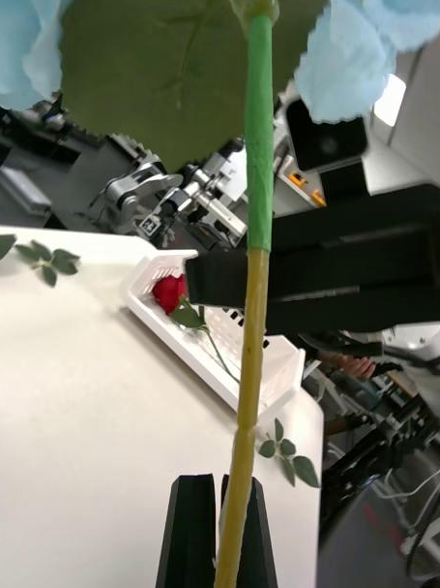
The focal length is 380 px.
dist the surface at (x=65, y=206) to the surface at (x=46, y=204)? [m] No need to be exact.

My estimate is 0.47 m.

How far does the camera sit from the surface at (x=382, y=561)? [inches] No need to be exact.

Roughly 81 in from the viewpoint.

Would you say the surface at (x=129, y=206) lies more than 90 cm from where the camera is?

Yep

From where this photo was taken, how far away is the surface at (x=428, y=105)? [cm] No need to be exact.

It's roughly 386 cm from the lens.

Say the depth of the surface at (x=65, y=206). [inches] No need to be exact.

I'd say 121 in.

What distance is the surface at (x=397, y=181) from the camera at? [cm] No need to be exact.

520 cm, roughly.

